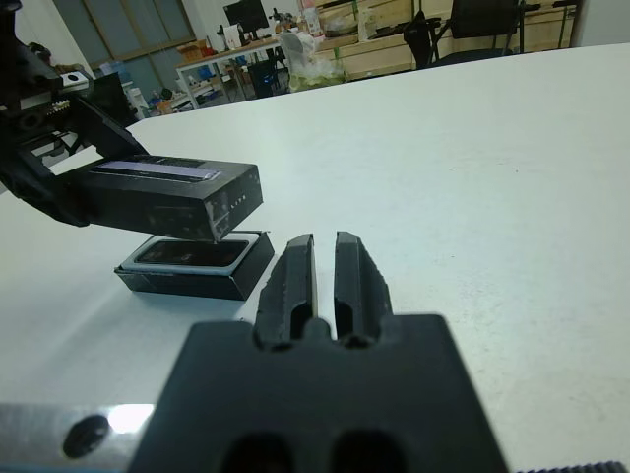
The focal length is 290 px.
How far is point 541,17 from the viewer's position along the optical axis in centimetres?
188.5

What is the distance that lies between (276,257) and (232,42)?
368.4 cm

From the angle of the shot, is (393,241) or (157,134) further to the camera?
(157,134)

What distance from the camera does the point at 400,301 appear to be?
0.544 ft

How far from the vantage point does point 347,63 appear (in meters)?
2.260

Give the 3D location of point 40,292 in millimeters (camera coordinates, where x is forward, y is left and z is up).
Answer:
(256, 254, -35)

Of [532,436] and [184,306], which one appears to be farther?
[184,306]

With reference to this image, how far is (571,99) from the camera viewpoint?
32.0 cm

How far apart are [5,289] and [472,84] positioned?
62.1cm

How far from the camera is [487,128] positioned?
0.309m

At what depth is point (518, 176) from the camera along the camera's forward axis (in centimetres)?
23.2

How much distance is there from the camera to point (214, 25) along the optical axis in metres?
3.809

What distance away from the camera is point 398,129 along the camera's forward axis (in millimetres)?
363

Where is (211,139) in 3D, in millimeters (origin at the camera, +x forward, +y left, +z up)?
(523, 204, 203)

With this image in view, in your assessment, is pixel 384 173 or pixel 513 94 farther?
pixel 513 94

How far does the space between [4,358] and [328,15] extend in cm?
294.6

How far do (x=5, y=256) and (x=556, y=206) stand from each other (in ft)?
1.817

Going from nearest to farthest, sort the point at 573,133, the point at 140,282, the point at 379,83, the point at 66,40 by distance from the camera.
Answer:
the point at 140,282 → the point at 573,133 → the point at 379,83 → the point at 66,40

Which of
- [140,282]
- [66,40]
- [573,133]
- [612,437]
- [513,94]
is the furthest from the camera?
[66,40]

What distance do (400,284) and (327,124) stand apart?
0.343 metres

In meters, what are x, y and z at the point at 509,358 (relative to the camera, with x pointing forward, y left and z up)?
(0.129, -0.082, -0.047)

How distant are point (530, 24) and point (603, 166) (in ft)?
8.386

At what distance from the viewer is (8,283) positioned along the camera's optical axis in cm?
28.2
